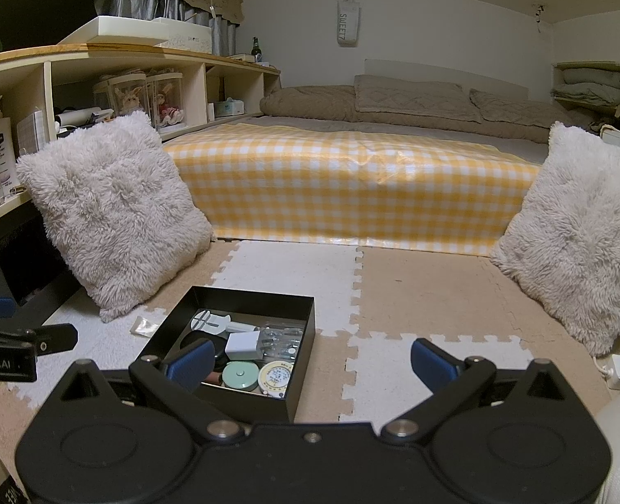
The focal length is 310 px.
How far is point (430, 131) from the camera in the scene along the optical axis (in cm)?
141.4

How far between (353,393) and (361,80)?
1803 mm

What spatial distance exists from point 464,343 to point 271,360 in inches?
11.41

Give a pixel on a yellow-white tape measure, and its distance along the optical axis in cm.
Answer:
(275,377), 35.4 cm

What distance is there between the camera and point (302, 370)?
35.6 centimetres

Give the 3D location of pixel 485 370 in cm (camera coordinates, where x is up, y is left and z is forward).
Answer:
(-3.4, -5.2, 7.4)

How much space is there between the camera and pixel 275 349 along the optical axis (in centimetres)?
40.2

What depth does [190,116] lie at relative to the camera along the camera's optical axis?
99.5 centimetres

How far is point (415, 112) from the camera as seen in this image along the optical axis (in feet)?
4.775

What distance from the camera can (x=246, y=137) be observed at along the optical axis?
2.185 ft

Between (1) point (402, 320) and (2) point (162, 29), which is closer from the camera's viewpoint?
(1) point (402, 320)

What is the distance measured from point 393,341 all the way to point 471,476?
413 mm

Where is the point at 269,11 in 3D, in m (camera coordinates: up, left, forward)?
(1.653, 0.287, 1.595)

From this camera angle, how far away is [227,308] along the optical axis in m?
0.460

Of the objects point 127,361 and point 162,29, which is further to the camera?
point 162,29

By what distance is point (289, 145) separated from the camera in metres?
0.624

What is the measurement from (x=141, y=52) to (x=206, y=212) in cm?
51.0

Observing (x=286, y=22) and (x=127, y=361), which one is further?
(x=286, y=22)
